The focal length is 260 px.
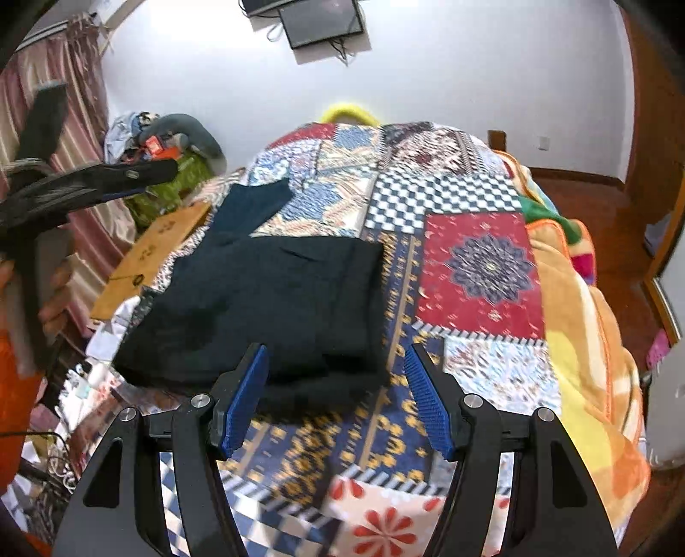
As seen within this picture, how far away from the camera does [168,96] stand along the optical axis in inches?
47.43

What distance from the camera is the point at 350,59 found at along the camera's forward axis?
1044 millimetres

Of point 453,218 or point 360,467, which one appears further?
point 453,218

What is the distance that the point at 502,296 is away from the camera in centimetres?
26.9

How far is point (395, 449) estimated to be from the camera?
0.158 m

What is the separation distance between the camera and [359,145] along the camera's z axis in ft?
2.123

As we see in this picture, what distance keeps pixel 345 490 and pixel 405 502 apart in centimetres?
4.2

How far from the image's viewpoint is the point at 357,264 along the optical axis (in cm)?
26.1

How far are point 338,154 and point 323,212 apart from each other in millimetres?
325

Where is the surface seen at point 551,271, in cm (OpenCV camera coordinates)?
(27.7, -1.6, 25.5)

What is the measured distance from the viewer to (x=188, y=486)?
0.041 metres

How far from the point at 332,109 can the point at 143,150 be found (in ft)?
4.281

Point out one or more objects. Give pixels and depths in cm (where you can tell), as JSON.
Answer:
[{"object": "orange blanket", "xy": [586, 342]}, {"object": "screen", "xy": [321, 21]}, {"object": "patchwork bedspread", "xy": [480, 274], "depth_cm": 29.7}]

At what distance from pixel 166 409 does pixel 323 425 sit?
0.442 ft

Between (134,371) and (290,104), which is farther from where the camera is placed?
(290,104)

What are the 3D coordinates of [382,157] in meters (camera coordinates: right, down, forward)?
(0.113, -0.301, 0.576)

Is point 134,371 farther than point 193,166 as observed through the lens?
No

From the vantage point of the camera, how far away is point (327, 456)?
14.8 centimetres
